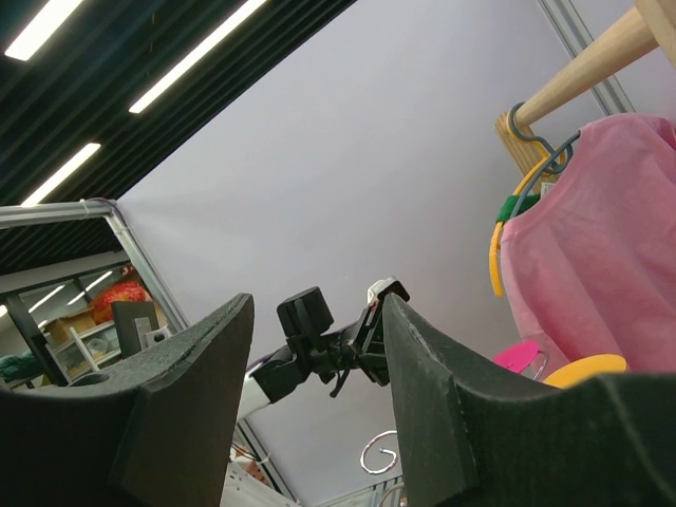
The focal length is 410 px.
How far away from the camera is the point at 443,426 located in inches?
2.77

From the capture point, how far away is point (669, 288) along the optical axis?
598mm

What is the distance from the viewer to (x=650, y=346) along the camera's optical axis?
0.578 meters

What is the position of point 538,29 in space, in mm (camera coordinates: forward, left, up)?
(734, -367, 400)

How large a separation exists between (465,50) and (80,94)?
7.630 feet

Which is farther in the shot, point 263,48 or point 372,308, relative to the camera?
point 263,48

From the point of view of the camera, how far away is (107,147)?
295.0cm

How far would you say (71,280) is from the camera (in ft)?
13.712

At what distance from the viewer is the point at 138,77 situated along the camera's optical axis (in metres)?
2.443

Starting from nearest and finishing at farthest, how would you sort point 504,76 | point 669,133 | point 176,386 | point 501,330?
point 176,386, point 669,133, point 504,76, point 501,330

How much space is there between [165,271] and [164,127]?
8.265ft

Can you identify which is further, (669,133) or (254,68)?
(254,68)

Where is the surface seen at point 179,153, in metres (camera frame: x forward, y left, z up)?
(0.954, 0.363, 0.226)

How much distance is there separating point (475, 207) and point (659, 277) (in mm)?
317

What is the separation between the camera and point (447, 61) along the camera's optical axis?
30.70 inches

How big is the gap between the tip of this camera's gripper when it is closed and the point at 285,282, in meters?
0.800

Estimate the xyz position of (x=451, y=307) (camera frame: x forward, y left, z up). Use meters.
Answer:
(0.856, -0.243, -0.119)

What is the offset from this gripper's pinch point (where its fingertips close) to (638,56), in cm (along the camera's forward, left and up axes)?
(10.5, -19.6, 14.1)

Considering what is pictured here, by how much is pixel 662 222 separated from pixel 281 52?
293.7cm

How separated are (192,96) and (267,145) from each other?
7.930 feet

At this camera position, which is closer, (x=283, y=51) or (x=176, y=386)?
(x=176, y=386)

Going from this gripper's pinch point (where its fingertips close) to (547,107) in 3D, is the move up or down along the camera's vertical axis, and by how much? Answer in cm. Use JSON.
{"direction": "up", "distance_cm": 17.4}

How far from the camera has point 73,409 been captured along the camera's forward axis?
0.048 metres

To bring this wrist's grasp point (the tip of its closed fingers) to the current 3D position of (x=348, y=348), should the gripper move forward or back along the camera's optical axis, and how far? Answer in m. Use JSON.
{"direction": "forward", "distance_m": 0.409}

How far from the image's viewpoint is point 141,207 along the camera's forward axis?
1005 millimetres

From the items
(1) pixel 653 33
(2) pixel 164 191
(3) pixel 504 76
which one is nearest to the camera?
(1) pixel 653 33

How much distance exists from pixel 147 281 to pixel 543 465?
108.6cm
